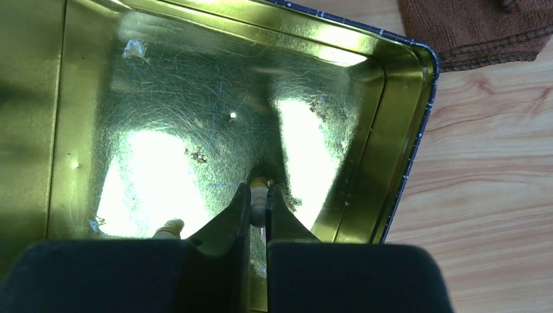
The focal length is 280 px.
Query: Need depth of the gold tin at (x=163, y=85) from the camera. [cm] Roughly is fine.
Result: 15
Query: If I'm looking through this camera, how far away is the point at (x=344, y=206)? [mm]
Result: 168
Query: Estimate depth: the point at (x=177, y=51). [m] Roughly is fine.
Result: 0.14
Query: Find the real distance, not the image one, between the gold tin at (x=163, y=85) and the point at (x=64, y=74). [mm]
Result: 51
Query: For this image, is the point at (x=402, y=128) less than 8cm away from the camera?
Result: no
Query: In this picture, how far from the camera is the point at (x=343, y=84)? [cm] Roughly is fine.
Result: 15
